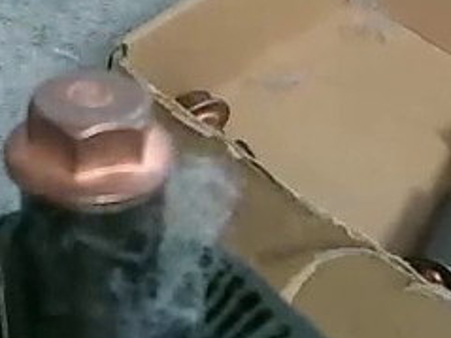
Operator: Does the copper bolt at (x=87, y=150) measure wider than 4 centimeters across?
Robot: No.
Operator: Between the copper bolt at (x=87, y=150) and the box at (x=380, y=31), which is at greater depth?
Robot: The box.
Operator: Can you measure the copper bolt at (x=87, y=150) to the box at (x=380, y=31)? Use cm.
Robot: 27.2 centimeters.
